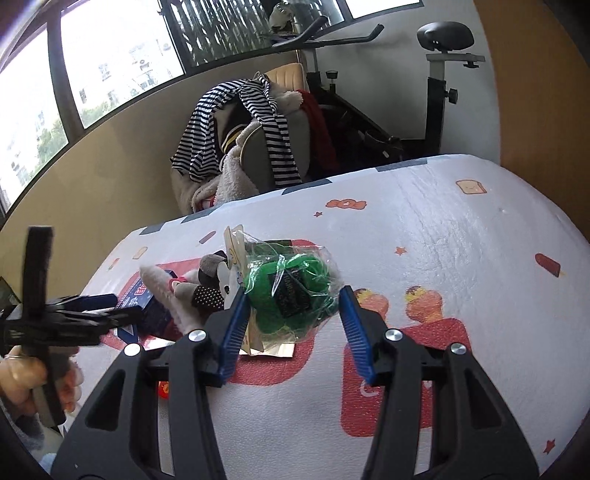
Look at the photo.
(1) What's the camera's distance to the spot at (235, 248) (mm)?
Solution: 141 millimeters or so.
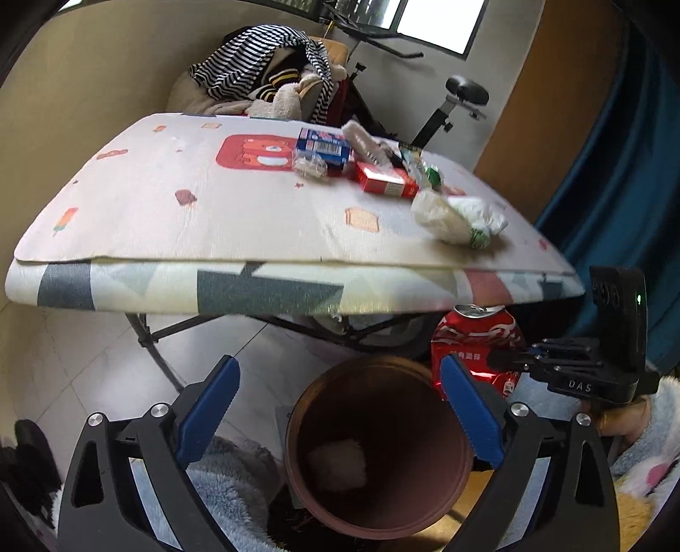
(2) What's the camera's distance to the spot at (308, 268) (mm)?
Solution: 222 millimeters or so.
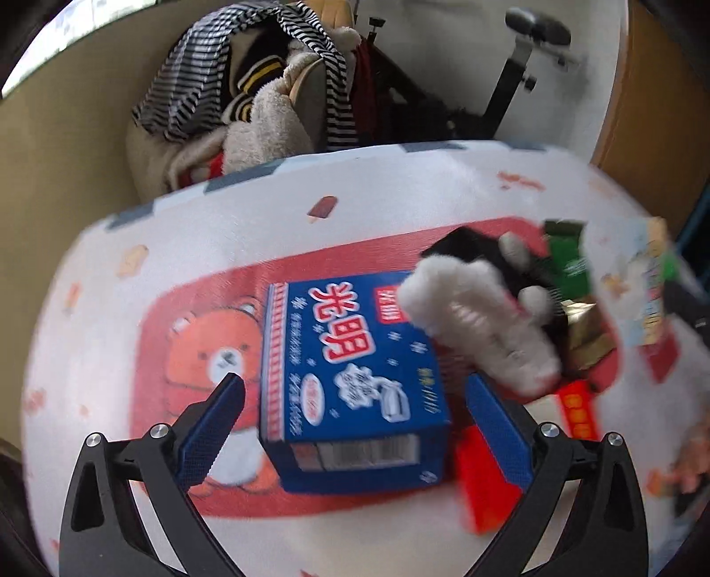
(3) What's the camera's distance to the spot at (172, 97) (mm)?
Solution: 424 millimeters or so.
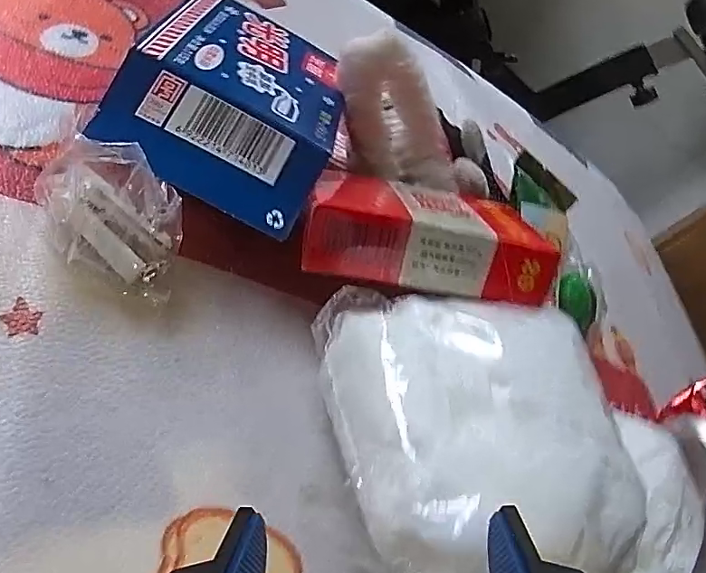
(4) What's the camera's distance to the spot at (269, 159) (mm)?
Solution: 181 millimeters or so.
